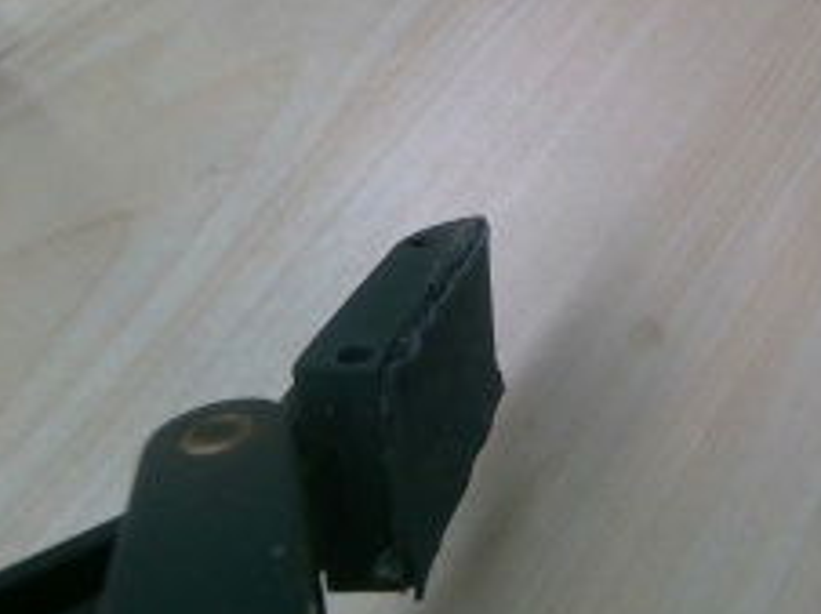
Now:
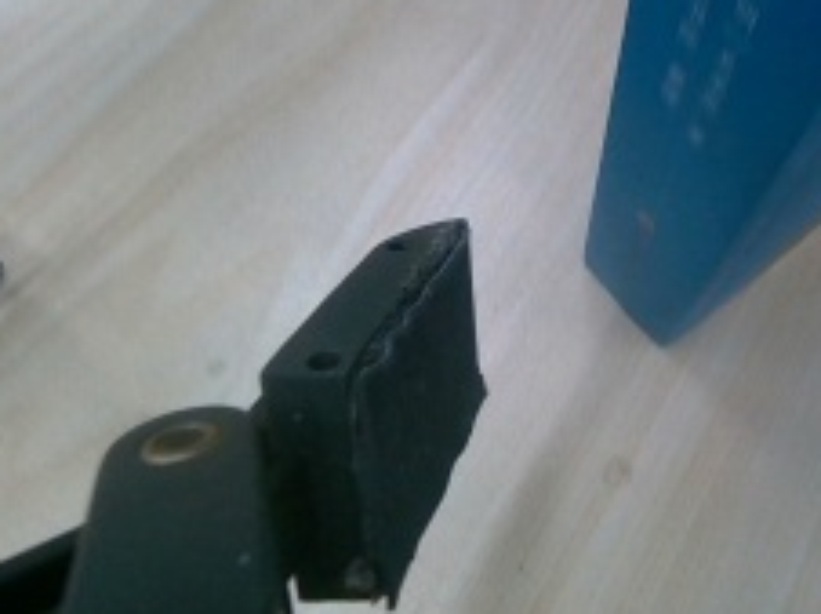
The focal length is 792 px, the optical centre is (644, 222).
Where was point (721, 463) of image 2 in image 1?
[762, 337]
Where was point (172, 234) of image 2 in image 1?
[172, 26]
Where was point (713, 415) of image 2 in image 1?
[757, 287]
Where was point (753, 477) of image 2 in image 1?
[797, 357]
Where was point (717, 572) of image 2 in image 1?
[750, 453]
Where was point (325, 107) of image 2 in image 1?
out of view
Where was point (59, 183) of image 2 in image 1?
out of view
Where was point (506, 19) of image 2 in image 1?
out of view
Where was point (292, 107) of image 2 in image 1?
out of view
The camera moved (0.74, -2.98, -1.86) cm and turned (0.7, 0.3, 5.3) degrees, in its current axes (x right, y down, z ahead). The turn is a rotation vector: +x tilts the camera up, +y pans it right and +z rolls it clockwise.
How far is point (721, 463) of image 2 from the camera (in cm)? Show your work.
In image 1: (762, 337)
Lens distortion: small
With the camera's turn undone = (762, 337) rotated by (-0.7, -0.3, -5.3) degrees = (769, 336)
Disparity in y = 336 - 463 = -127 px
Pixels from centre = 336 - 222 = 114 px
Depth = (focal length × move down - pixels from centre × move ahead) / disparity = (792 × (-2.98) - 114 × (-1.86)) / (-127) = (-2360.16 - (-212.04)) / (-127) = -2148.12 / (-127) = 16.9 cm
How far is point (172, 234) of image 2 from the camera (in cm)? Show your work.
In image 1: (172, 26)
Lens distortion: small
With the camera's turn undone = (172, 26) rotated by (-0.7, -0.3, -5.3) degrees = (152, 80)
Disparity in y = 80 - 234 = -154 px
Pixels from centre = 80 - 222 = -142 px
Depth = (focal length × move down - pixels from centre × move ahead) / disparity = (792 × (-2.98) - (-142) × (-1.86)) / (-154) = (-2360.16 - 264.12) / (-154) = -2624.28 / (-154) = 17.0 cm
